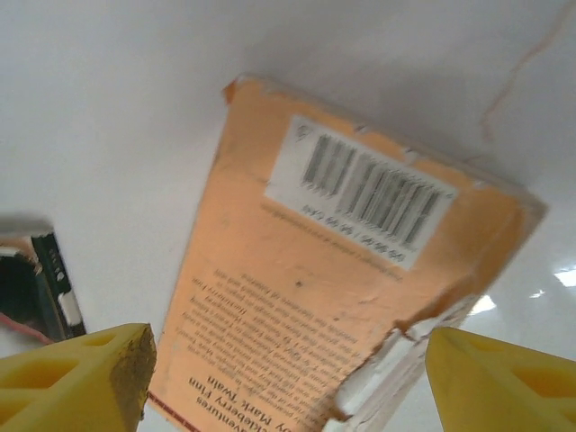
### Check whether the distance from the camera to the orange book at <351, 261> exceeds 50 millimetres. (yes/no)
yes

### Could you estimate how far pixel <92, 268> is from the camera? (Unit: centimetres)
Close to 20.0 centimetres.

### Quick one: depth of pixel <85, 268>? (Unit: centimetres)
Depth: 20.2 centimetres.

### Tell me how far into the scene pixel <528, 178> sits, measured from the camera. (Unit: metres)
Its depth is about 0.119 metres.

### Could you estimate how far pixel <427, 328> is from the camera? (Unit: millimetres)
116 millimetres, roughly.

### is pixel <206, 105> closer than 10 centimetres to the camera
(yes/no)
no

